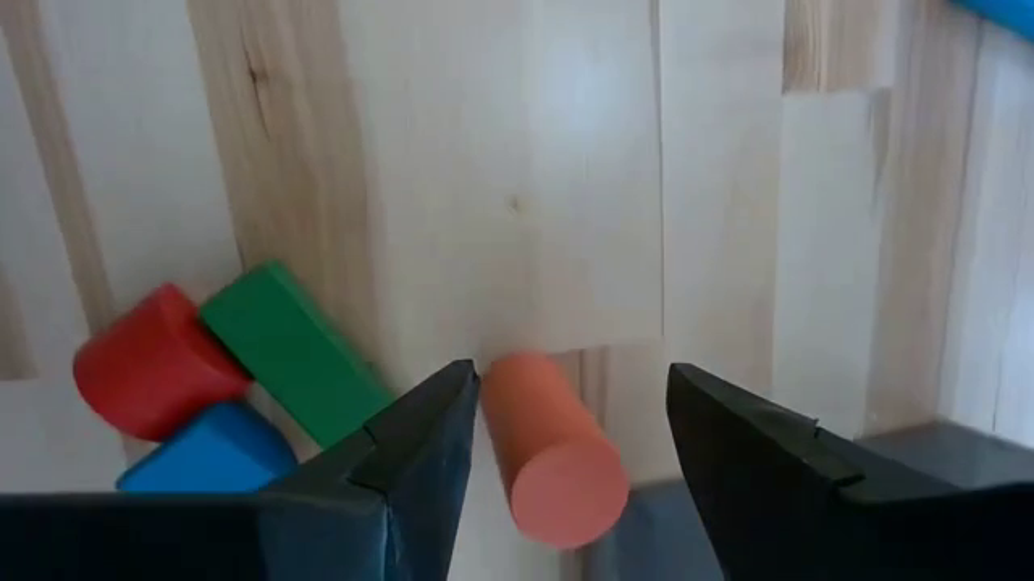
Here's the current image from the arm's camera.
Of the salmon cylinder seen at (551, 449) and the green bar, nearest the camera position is the salmon cylinder.
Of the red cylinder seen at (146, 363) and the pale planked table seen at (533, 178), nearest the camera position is the red cylinder.
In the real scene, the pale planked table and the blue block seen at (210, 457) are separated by 12.2 cm, point to point.
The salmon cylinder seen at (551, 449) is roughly 2.8 cm across.
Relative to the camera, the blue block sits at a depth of 14.0 cm.
